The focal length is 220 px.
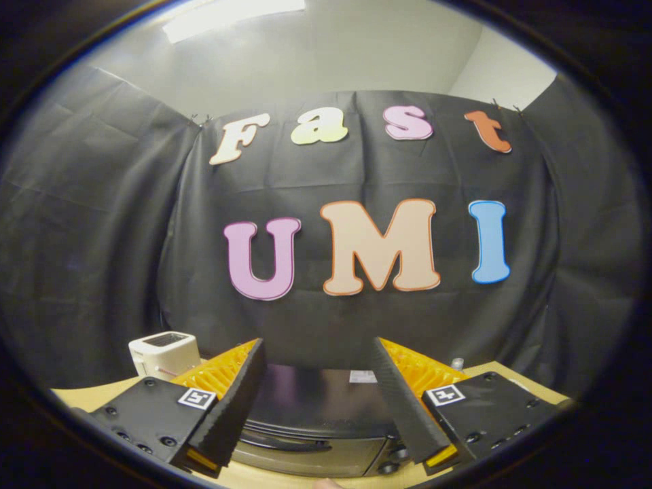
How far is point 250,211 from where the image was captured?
29.32 inches

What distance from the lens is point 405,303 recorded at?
0.59 meters

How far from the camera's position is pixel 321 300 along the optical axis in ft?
2.08

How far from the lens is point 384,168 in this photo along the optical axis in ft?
2.20

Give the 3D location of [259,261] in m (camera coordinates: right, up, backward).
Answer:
(-0.217, -0.061, -0.705)

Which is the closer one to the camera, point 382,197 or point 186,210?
point 382,197

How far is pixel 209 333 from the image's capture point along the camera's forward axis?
0.71 metres

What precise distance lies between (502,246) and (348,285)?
1.739 ft

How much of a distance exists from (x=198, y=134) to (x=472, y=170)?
1.32m

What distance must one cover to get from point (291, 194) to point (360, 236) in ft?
0.93

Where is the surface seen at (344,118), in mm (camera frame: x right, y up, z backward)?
(77, 587, -763)

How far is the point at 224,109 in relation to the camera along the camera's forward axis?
1024mm

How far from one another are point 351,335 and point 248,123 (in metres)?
1.12

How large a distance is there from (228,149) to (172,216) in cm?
43.7

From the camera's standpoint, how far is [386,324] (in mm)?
590

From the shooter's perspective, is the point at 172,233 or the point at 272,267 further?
the point at 172,233

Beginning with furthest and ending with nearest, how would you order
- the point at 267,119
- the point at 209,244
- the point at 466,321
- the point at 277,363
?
the point at 267,119 → the point at 209,244 → the point at 277,363 → the point at 466,321

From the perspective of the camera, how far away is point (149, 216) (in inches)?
28.95

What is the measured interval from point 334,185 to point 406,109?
1.807ft

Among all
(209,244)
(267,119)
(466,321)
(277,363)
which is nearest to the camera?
(466,321)

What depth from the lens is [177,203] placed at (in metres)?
0.85

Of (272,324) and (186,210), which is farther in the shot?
(186,210)

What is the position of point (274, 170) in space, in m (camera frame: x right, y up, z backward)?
(-0.185, 0.310, -0.758)
